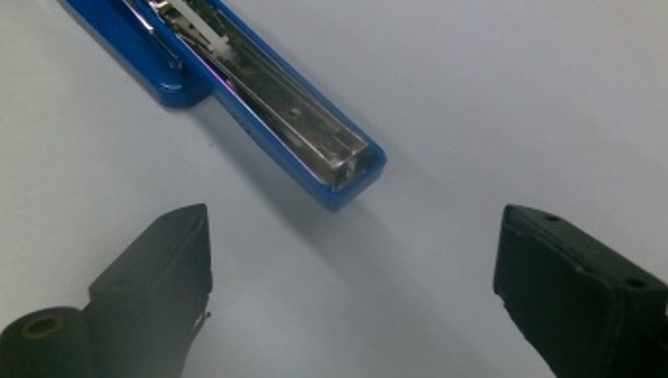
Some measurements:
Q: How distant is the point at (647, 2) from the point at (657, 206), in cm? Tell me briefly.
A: Measured in 3D, the distance from the point at (657, 206) to the point at (647, 2) is 11.6 cm.
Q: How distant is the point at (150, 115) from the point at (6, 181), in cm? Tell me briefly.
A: Measured in 3D, the distance from the point at (6, 181) to the point at (150, 115) is 6.0 cm.
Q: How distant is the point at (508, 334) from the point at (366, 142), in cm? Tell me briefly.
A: Measured in 3D, the distance from the point at (366, 142) to the point at (508, 334) is 8.3 cm.
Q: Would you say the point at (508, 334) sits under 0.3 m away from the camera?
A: yes
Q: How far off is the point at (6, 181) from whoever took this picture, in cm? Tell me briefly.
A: From the viewpoint of this photo, the point at (6, 181) is 15.7 cm away.
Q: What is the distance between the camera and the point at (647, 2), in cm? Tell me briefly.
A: The point at (647, 2) appears at a camera distance of 22.1 cm.
